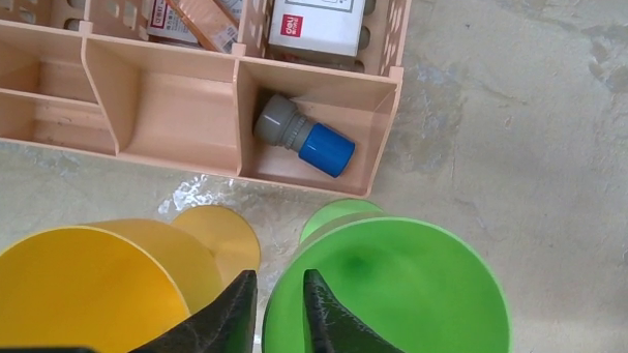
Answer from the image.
The gripper must shift which way to line up with the green bowl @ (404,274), left or right? Return JSON.
=> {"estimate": "right"}
If the end effector travels 80 mm straight along where it's pointed, does it stop short of the tan slotted organizer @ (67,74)? Return JSON.
=> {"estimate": true}
Say the depth of the green bowl. Give it in millimeters. Return JSON.
=> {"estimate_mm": 161}
side-to-side offset of the tan slotted organizer from fingertips
Give it in millimeters. Return JSON. Count right as positive.
=> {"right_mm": -156}
